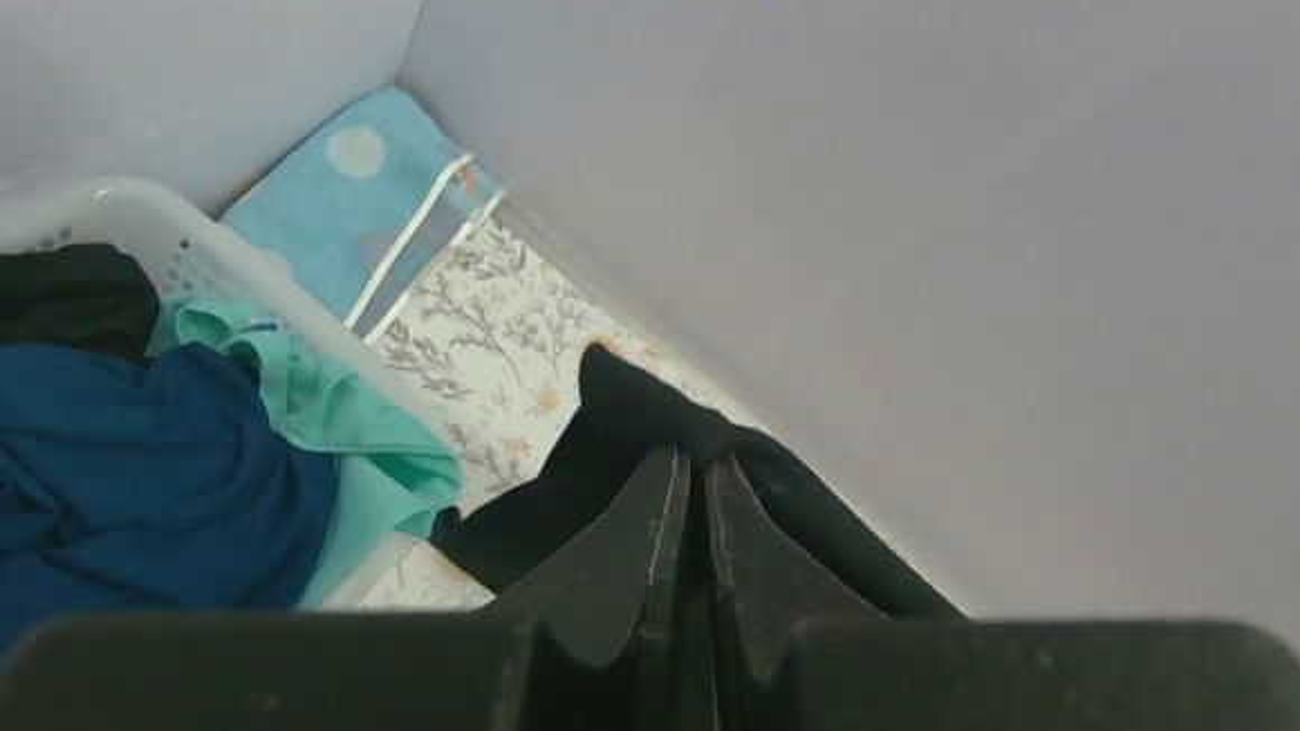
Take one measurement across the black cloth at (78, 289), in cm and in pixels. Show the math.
Actual size ~ 5.6 cm
Edges: (71, 346), (84, 246)
Size in the image = sqrt((84 - 71)**2 + (346 - 246)**2) = 101 px
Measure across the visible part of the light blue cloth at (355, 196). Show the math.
Actual size ~ 12.9 cm
Edges: (301, 145), (429, 265)
Size in the image = sqrt((429 - 301)**2 + (265 - 145)**2) = 175 px
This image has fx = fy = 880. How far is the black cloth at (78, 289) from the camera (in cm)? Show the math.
Depth = focal length * actual size / size in the image = 880 * 5.6 / 101 = 48.8 cm
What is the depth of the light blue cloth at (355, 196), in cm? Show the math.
Depth = focal length * actual size / size in the image = 880 * 12.9 / 175 = 64.9 cm
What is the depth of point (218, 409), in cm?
46.3
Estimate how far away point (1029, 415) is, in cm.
67.4
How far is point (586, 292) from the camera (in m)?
0.753
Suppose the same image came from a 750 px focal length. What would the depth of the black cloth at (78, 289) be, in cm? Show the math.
Depth = focal length * actual size / size in the image = 750 * 5.6 / 101 = 41.6 cm
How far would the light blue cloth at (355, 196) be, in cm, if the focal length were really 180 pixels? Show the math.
Depth = focal length * actual size / size in the image = 180 * 12.9 / 175 = 13.3 cm
